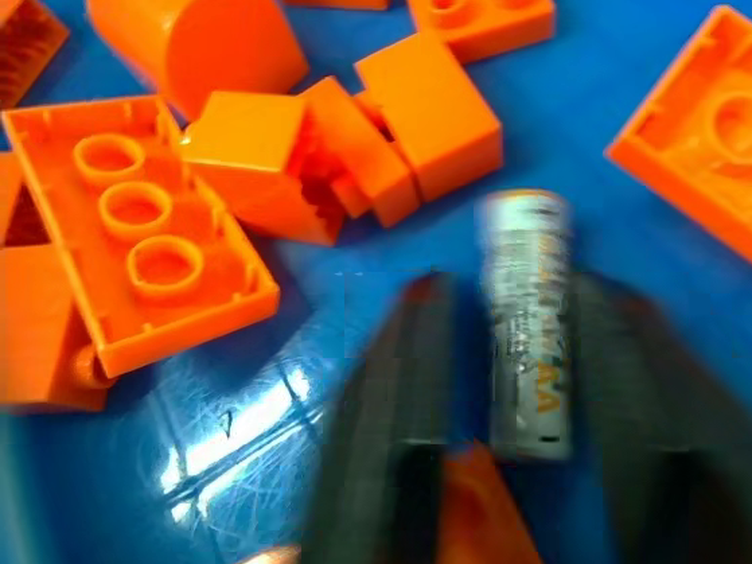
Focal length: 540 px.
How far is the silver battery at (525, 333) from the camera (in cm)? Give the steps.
Real size ≈ 4.8 cm
Edges: (525, 189), (526, 458)
Size in the image = √((526 − 525)² + (458 − 189)²) = 269 px
Distance = focal length × real size / size in the image = 540 × 4.8 / 269 = 9.6 cm
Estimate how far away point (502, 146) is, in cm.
11.8
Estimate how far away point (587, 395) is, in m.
0.08
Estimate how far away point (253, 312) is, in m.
0.10
